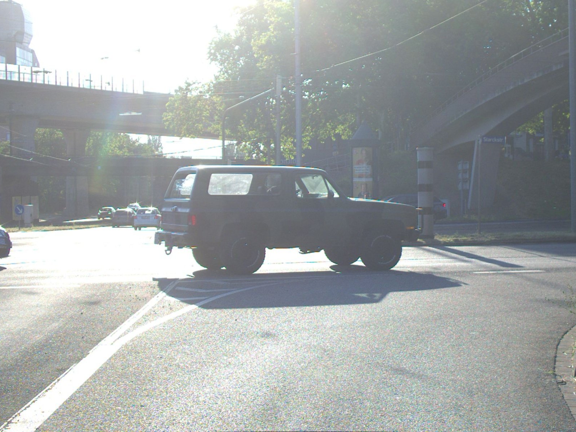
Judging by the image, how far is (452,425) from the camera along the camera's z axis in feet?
26.7

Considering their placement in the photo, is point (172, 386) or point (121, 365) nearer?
point (172, 386)

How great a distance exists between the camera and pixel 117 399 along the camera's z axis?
9.12 meters

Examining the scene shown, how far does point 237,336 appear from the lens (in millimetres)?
12841

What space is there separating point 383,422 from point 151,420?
5.08 ft

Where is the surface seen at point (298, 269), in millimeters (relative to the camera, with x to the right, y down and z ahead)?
(193, 999, 23102)

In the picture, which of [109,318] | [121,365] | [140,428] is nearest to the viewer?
[140,428]

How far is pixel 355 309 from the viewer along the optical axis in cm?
1589

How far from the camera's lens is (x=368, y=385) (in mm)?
9784

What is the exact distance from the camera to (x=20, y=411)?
27.8ft

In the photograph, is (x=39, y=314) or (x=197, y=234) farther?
(x=197, y=234)

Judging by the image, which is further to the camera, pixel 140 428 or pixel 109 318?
pixel 109 318

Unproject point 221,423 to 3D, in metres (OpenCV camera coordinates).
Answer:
(-0.44, 1.36, 8.14)

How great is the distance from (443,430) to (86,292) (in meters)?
11.4

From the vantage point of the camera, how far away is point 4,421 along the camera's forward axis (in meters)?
8.25

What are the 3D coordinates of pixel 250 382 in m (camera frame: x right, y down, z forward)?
(-0.30, 1.34, 9.97)

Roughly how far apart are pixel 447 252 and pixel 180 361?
1802 centimetres

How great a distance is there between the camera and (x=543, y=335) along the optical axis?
13213mm

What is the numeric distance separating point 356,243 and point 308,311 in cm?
706

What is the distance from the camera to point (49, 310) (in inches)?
632

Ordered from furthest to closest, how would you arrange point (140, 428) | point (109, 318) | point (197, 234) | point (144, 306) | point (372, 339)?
point (197, 234), point (144, 306), point (109, 318), point (372, 339), point (140, 428)

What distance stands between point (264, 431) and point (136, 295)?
33.9ft

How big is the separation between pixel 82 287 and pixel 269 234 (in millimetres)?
3831
